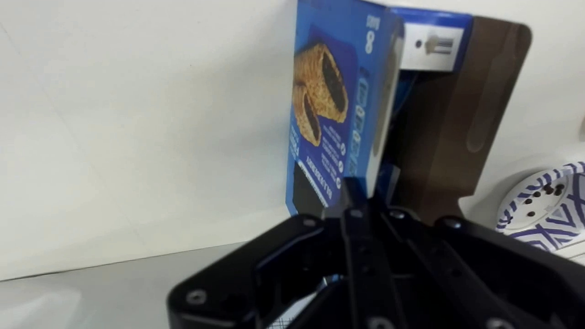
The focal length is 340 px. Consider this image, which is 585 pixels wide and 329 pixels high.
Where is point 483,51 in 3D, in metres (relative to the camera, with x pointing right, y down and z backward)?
(0.071, -0.043, -0.126)

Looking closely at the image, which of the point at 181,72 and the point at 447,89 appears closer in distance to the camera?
the point at 447,89

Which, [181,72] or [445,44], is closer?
[445,44]

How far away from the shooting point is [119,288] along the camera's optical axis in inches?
12.37

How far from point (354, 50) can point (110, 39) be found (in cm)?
18.3

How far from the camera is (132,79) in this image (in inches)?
10.02

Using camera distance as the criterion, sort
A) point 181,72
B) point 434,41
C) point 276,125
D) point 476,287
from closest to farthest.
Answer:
point 476,287
point 434,41
point 181,72
point 276,125

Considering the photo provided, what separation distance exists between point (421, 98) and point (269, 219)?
24.2 centimetres

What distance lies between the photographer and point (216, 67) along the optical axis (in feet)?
0.862

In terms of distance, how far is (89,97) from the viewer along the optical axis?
255 millimetres

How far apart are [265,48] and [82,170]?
7.28 inches

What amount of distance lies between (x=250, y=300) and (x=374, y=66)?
0.100 metres

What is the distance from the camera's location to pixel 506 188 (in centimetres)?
41.2

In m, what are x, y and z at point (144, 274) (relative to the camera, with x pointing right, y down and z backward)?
(-0.147, 0.107, -0.328)

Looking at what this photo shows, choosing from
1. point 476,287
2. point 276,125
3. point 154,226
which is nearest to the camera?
point 476,287

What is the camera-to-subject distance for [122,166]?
0.291 meters

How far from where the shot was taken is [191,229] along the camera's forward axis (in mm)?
343

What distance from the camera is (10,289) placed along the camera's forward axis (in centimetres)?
31.7

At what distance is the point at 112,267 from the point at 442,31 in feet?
1.161

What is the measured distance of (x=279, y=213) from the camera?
35.5cm

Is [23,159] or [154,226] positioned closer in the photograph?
[23,159]

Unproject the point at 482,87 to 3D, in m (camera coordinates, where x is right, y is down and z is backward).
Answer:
(0.074, -0.031, -0.132)

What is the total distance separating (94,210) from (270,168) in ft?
0.542
